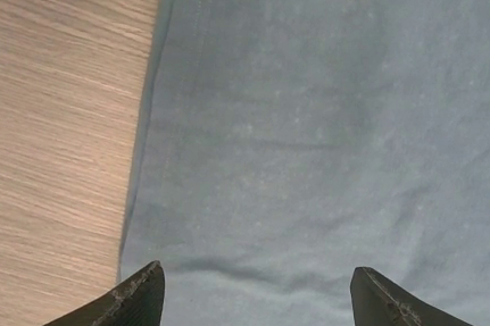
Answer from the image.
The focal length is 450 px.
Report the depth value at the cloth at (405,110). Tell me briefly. 27.0 cm.
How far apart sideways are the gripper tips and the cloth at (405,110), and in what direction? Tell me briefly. Roughly 8.6 cm right for the cloth at (405,110).
